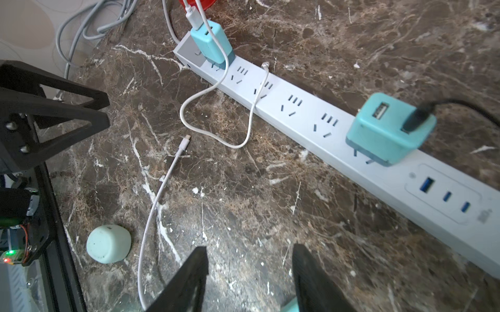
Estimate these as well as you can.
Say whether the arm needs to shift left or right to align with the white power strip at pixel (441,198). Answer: right
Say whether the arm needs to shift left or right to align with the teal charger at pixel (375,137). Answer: right
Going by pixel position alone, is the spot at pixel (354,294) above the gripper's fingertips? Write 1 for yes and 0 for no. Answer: 0
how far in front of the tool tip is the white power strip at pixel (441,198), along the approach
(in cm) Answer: 4.2 cm
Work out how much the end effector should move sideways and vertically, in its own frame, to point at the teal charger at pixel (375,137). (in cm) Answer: right 8.8 cm, then up 4.3 cm
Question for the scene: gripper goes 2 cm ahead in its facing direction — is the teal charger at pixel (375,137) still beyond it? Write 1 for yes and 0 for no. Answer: 1
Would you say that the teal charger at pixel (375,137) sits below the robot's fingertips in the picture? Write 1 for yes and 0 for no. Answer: 0
